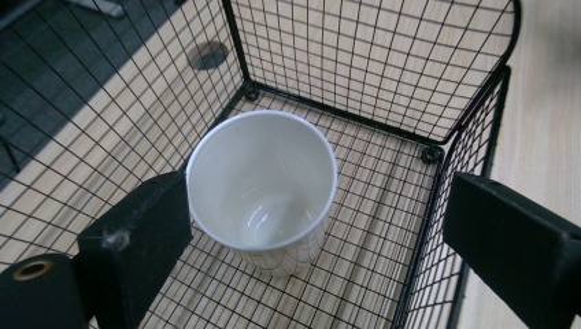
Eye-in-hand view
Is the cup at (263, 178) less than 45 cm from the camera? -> Yep.
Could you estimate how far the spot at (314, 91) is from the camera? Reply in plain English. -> That's 31 cm.
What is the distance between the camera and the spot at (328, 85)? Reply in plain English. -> The spot at (328, 85) sits about 31 cm away.
